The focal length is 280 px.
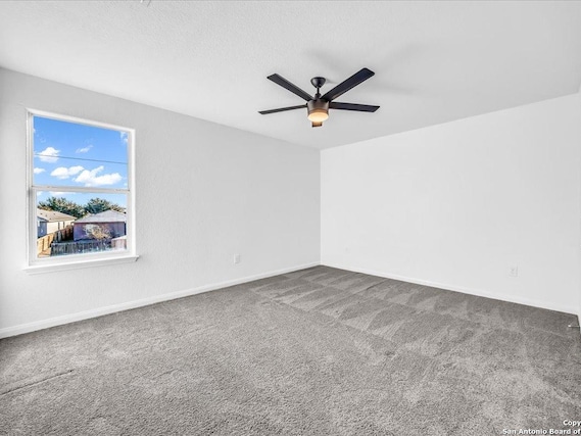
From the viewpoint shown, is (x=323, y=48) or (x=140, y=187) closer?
(x=323, y=48)

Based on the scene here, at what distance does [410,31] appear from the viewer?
6.30 feet

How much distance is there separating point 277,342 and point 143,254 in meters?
1.97

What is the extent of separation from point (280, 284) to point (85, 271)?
2386 mm

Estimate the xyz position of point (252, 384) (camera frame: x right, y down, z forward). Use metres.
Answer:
(-0.24, 1.09, 1.84)

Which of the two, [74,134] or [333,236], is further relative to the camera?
[333,236]

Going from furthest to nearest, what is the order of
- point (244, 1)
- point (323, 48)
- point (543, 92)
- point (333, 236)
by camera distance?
point (333, 236) > point (543, 92) > point (323, 48) > point (244, 1)

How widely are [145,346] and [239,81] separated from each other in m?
2.50

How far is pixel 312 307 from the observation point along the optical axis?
3245 mm

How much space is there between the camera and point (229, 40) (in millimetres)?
2053

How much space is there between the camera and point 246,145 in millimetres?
4318

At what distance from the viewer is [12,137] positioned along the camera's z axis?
2554 mm

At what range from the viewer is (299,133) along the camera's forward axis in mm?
4385

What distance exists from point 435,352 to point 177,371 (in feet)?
6.44

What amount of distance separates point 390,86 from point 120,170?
3.06 m

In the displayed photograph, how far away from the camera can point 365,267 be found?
16.0 ft

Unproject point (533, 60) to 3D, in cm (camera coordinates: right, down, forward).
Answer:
(198, -128, 226)

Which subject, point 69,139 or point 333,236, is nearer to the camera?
point 69,139

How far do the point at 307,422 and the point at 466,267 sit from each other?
10.5 feet

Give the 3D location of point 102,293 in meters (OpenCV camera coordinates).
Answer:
(-2.02, 0.81, 3.06)

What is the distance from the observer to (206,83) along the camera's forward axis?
2730 millimetres

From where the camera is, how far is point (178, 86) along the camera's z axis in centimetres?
281

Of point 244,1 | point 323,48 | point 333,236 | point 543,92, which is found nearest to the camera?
point 244,1
